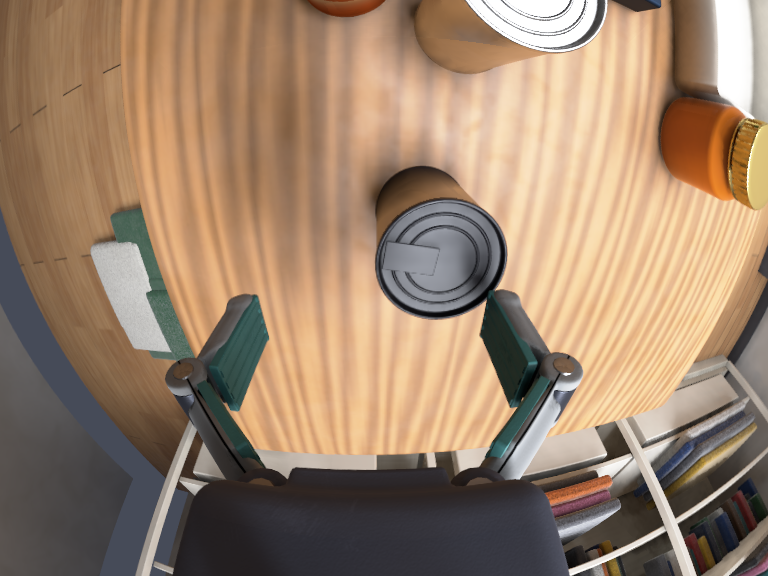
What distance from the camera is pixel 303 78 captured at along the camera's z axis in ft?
0.53

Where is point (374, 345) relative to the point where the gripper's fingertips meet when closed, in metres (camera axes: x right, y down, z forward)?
(-0.003, 0.038, 0.136)

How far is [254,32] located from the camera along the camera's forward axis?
0.14 metres

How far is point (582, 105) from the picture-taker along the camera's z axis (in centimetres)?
16.7

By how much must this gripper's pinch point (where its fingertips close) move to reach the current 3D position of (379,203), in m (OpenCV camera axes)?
(0.002, -0.062, 0.052)

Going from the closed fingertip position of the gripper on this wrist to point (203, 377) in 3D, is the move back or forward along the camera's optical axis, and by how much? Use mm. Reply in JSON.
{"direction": "back", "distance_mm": 48}

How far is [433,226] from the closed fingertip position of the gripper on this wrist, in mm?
46

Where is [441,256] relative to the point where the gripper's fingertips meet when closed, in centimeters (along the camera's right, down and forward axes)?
(3.1, -2.6, 0.8)

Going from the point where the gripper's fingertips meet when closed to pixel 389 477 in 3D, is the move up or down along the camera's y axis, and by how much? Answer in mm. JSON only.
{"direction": "down", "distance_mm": 26}

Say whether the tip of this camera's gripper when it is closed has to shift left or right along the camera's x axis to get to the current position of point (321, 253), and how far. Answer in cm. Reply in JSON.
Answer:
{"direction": "left", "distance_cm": 4.0}

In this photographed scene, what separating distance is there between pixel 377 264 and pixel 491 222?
54 millimetres

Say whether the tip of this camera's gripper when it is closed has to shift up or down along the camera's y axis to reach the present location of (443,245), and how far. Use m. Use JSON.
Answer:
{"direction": "up", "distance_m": 0.031}

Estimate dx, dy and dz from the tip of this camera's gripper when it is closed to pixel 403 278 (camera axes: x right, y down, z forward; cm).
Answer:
(1.4, -1.6, 1.4)

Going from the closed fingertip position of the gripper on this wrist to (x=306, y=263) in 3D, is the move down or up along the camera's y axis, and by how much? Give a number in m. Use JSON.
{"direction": "up", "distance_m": 0.029}

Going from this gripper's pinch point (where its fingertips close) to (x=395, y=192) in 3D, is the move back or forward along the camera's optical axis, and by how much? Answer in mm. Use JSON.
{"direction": "forward", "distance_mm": 29}

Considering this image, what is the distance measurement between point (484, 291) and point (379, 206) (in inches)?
3.06

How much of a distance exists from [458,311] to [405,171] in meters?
0.09

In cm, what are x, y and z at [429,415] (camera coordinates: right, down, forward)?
(5.0, 13.9, 32.9)

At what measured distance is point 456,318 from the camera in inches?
10.18

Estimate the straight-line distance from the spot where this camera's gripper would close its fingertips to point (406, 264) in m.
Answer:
0.03
